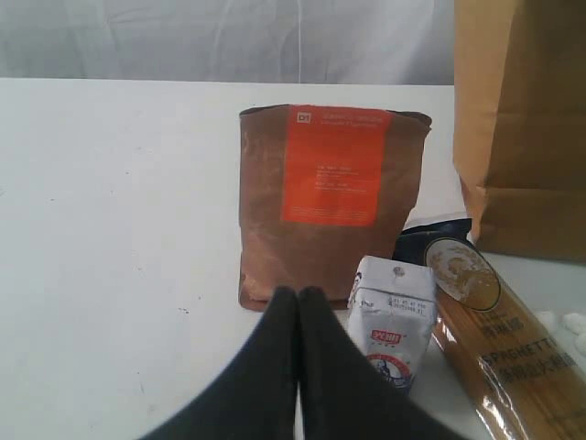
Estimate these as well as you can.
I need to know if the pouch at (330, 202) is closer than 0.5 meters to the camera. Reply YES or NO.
YES

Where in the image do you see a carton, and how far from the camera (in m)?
(391, 321), 0.252 meters

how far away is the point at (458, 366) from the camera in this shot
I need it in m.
It's roughly 0.324 meters from the lens.

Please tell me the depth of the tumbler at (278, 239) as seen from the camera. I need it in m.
I can't answer that: there isn't a tumbler in the photo.

